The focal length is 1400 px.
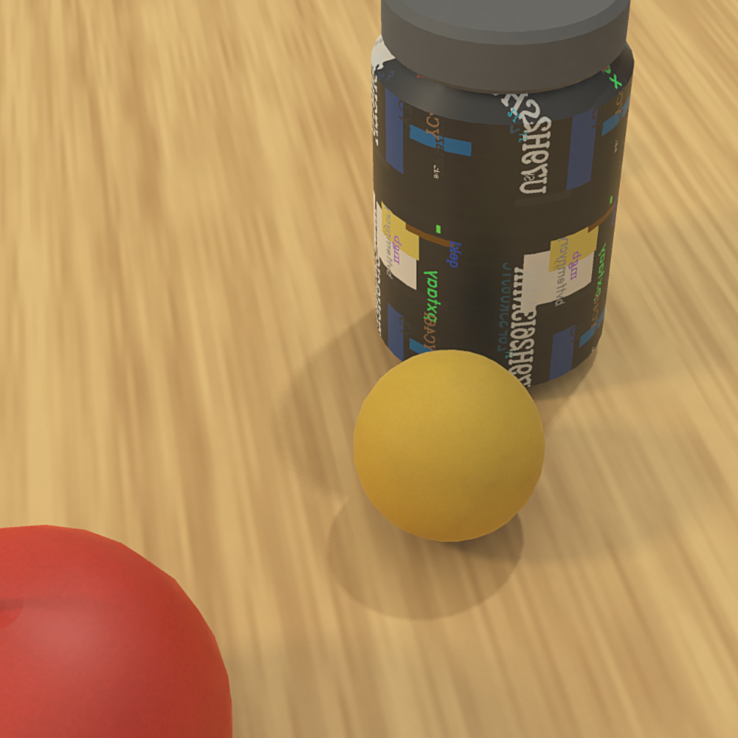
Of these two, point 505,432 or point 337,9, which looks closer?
point 505,432

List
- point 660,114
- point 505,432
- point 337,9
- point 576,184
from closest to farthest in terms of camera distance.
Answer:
point 505,432, point 576,184, point 660,114, point 337,9

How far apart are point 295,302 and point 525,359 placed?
0.08 metres

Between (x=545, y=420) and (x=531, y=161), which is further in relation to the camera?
(x=545, y=420)

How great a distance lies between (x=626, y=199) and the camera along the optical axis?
0.43 metres

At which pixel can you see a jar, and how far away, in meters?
[498, 176], 0.314 meters

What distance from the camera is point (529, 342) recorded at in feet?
1.14

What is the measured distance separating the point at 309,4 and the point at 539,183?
245 millimetres

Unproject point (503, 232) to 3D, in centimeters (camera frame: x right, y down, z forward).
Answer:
(3.1, -3.2, 32.4)

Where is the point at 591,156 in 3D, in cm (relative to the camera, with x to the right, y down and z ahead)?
(5.1, -4.8, 31.9)

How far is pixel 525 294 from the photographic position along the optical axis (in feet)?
1.10

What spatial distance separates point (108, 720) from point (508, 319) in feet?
0.52

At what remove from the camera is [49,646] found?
22.3cm

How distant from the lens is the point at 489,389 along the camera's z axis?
0.994 feet

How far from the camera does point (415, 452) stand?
0.30 meters

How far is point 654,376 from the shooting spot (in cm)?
36.8

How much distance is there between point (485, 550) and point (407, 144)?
0.313ft

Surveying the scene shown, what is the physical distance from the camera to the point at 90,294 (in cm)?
39.9
